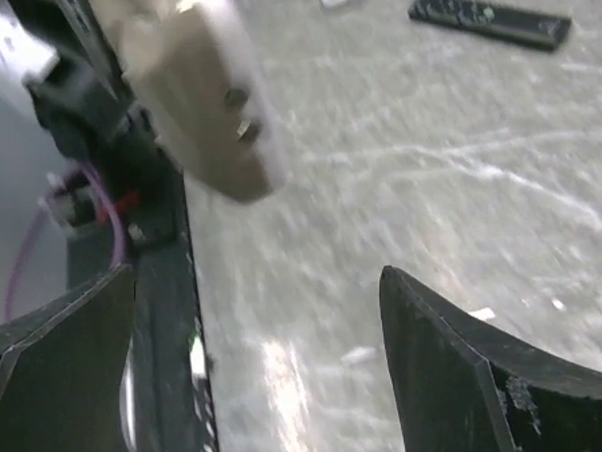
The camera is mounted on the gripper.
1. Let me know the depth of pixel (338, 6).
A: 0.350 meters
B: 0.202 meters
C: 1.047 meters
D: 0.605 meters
D
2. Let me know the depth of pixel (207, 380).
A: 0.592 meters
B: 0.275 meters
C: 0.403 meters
C
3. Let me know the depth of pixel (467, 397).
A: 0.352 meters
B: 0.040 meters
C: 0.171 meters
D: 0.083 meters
D
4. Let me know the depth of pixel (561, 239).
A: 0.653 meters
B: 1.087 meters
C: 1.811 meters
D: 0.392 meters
D
